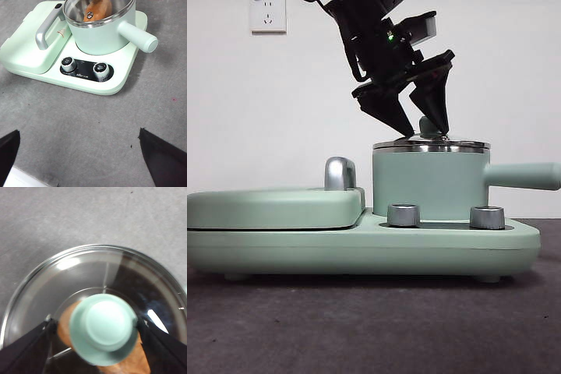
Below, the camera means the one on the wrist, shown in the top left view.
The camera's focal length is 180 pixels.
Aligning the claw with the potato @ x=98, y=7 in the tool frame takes 4.0 cm to the right and 10.7 cm up.
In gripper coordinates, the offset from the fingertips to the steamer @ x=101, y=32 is 4.6 cm to the right, 5.6 cm up and 28.1 cm forward.
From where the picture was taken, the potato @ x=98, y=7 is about 38.4 cm away.
